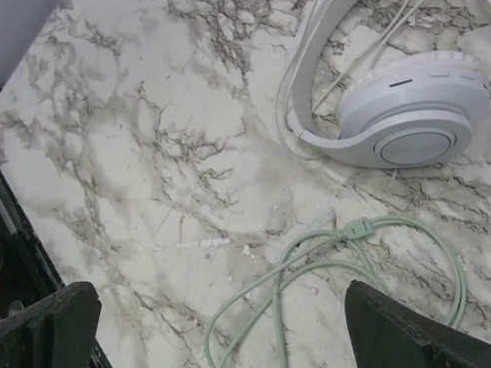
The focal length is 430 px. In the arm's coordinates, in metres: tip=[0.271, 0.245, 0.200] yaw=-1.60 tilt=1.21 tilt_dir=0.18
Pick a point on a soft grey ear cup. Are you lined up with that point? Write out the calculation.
Soft grey ear cup: pixel (415, 104)
Spot straight below the gripper: (356, 327)
Offset right in the picture ≈ 0.064 m
Offset up in the picture ≈ 0.118 m
Picture right, in the arm's axes = (cos(yaw), sin(yaw)) = (cos(-1.60), sin(-1.60)) = (-0.029, -1.000)
Picture up, in the arm's axes = (-sin(yaw), cos(yaw)) = (1.000, -0.029)
Move = offset right × picture right + offset up × picture up = 0.064 × (-0.029, -1.000) + 0.118 × (1.000, -0.029) = (0.116, -0.067) m
Target = tip + move = (0.271, 0.245) + (0.116, -0.067) = (0.387, 0.178) m
Distance to move = √(0.116² + (-0.067)²) = 0.134 m
Lined up (within 0.02 m)? 0.134 ≥ 0.02, so no
